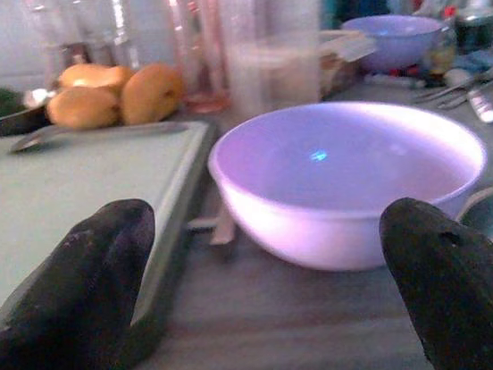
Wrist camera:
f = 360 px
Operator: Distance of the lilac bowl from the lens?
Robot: Roughly 24.1cm.
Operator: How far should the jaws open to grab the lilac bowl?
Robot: Roughly 11.1cm.
